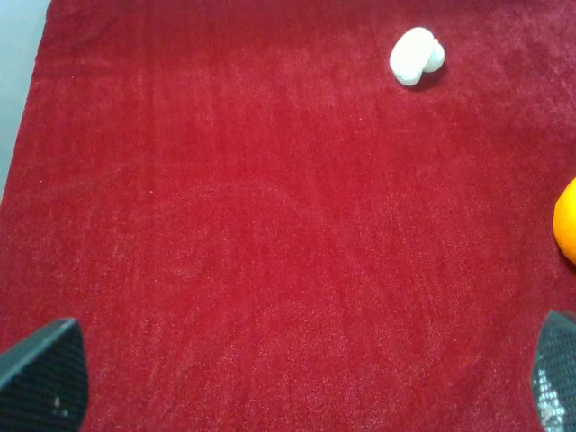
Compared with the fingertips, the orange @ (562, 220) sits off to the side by 18.8 centimetres right.
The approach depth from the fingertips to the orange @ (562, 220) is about 25.2 centimetres.
